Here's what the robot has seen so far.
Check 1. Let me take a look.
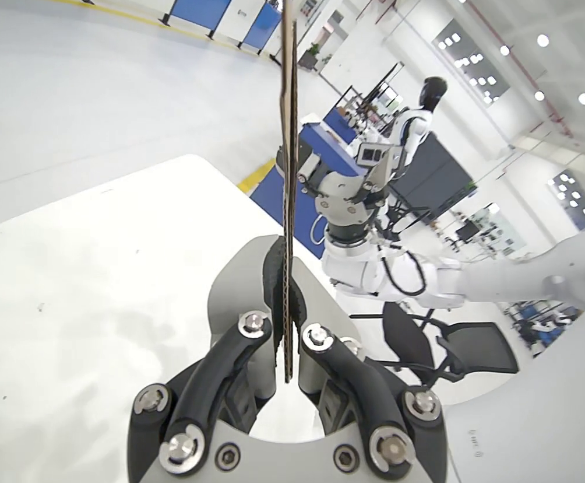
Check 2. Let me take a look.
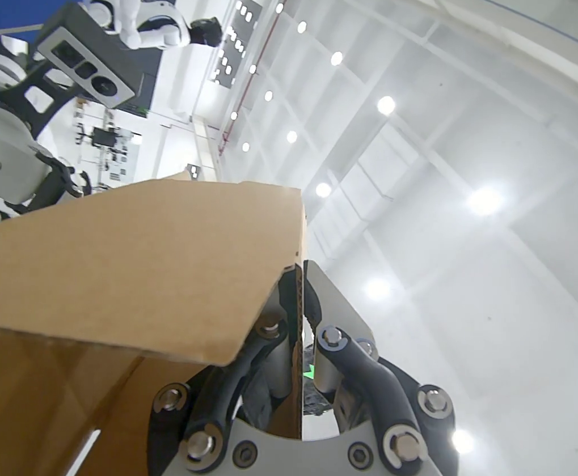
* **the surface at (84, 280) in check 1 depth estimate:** 0.39 metres.
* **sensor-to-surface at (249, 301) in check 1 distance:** 0.10 metres.
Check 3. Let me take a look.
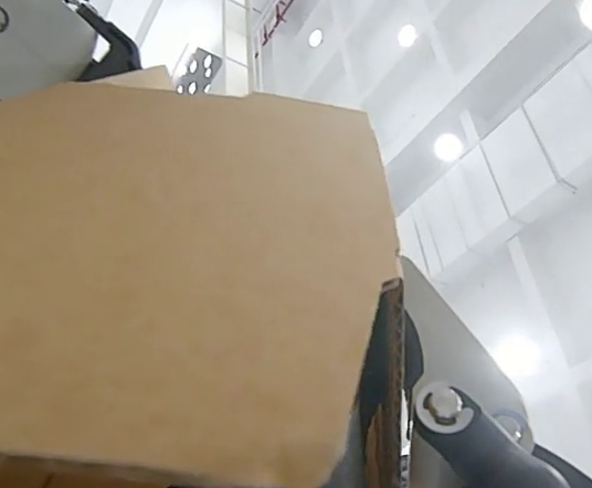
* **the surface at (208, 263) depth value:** 0.09 metres.
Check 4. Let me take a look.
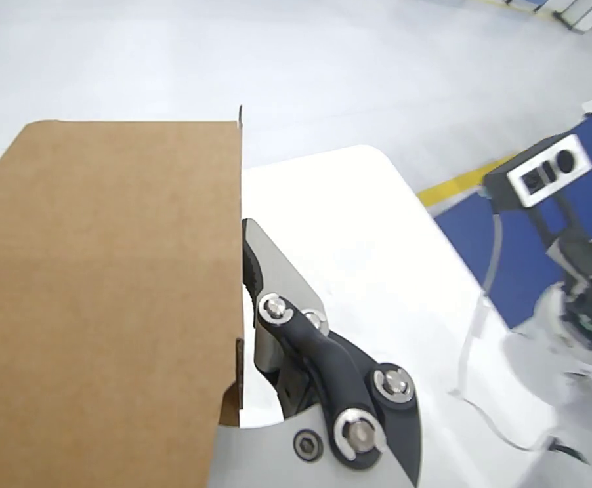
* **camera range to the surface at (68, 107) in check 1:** 1.59 metres.
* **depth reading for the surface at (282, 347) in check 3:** 0.08 metres.
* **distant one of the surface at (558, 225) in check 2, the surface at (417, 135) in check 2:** The surface at (417, 135) in check 2.
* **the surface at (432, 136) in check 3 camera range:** 5.81 metres.
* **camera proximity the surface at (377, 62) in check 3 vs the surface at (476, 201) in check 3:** The surface at (476, 201) in check 3.
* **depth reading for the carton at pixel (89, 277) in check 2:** 0.08 metres.
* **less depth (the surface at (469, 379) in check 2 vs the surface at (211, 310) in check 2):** The surface at (211, 310) in check 2.
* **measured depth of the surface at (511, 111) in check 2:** 3.48 metres.
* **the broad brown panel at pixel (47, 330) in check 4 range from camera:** 0.05 metres.
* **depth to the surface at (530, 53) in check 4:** 3.98 metres.
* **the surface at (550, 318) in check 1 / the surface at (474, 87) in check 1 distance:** 4.91 metres.
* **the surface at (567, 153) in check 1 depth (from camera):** 5.42 metres.
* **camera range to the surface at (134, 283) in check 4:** 0.06 metres.
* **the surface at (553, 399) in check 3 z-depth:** 3.96 metres.
